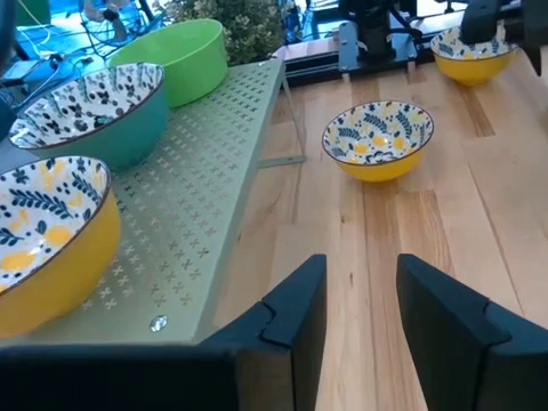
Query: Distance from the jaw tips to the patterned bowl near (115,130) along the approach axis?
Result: 6.4 in
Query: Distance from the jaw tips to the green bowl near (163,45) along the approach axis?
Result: 13.1 in
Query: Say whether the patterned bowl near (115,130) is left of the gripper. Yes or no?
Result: yes
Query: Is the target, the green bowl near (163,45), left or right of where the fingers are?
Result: left
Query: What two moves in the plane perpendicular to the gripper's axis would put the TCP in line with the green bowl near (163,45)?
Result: left: 7.5 in, up: 3.4 in
